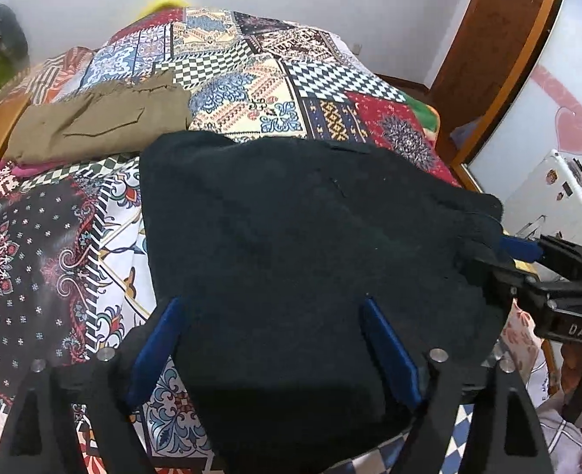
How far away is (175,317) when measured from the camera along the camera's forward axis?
9.6 centimetres

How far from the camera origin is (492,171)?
1067 mm

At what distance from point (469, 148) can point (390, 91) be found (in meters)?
1.057

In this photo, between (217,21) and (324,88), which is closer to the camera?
(324,88)

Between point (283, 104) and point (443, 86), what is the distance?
2.190m

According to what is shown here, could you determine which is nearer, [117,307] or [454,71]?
[117,307]

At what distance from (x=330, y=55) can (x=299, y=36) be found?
0.311 ft

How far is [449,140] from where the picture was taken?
1.561 m

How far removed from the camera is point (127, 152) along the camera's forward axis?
0.861 ft

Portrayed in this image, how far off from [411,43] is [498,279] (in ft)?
7.340

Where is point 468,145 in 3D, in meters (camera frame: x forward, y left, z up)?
(1.141, -0.971, 0.481)

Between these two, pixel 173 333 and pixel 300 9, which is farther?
pixel 300 9

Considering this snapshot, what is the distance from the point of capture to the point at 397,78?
183.1cm

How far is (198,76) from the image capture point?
42.5 centimetres

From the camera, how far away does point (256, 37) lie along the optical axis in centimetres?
47.7

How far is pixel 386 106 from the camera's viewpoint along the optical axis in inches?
15.82

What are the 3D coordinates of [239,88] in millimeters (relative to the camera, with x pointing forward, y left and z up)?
(318, 68, 203)

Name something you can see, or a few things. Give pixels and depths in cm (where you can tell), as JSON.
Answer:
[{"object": "folded khaki garment", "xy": [99, 124], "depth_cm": 25.3}, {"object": "black pants", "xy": [293, 254]}, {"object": "patchwork bedspread", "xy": [34, 233]}]
